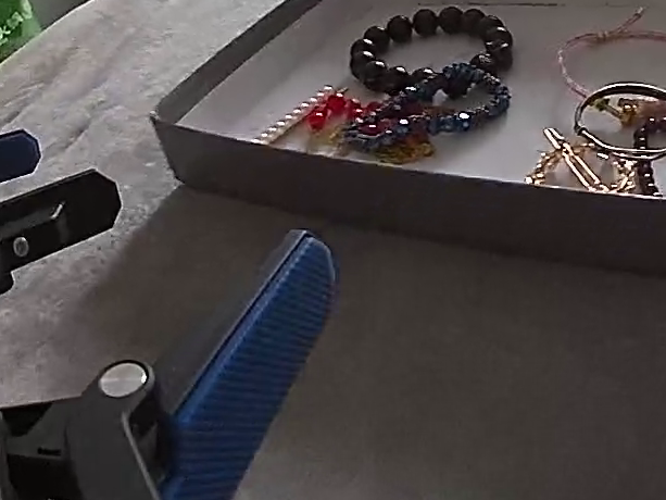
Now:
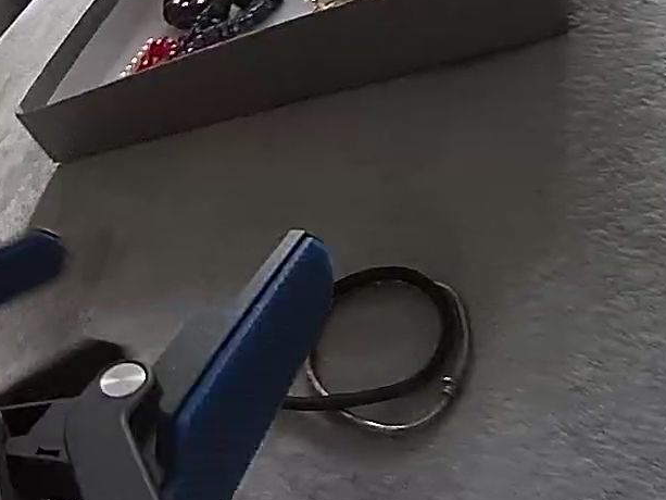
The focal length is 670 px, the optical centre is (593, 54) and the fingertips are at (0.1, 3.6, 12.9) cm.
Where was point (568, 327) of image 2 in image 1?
out of view
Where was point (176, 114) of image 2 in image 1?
[354, 207]
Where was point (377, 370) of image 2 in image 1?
out of view
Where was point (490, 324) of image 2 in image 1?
out of view
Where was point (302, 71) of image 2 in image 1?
[538, 233]
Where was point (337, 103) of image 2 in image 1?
[579, 284]
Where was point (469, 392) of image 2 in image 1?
out of view
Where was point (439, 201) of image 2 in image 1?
out of view
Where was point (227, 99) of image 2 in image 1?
[428, 220]
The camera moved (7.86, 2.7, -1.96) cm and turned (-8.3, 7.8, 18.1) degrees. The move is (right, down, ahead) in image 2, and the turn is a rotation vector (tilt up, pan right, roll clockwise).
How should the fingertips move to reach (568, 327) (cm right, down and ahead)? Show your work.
Same point in image 1: out of view, so can't triangulate
Depth ≈ 14.1 cm
Right of the camera ≈ -0.6 cm
Down from the camera ≈ 6.1 cm
From the fingertips = (right, down, depth) − fingertips = (-0.6, 6.1, 14.1) − (0.1, 3.6, 12.9) = (-0.7, 2.5, 1.2) cm
Is that point where the fingertips would close? no
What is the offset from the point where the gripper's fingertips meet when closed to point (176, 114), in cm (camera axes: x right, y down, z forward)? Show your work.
Same point in image 1: (354, 207)
Lens distortion: too large to triangulate
Depth ≈ 23.8 cm
Right of the camera ≈ -17.3 cm
Down from the camera ≈ 2.5 cm
From the fingertips = (right, down, depth) − fingertips = (-17.3, 2.5, 23.8) − (0.1, 3.6, 12.9) = (-17.4, -1.1, 10.9) cm
Is that point where the fingertips would close? no
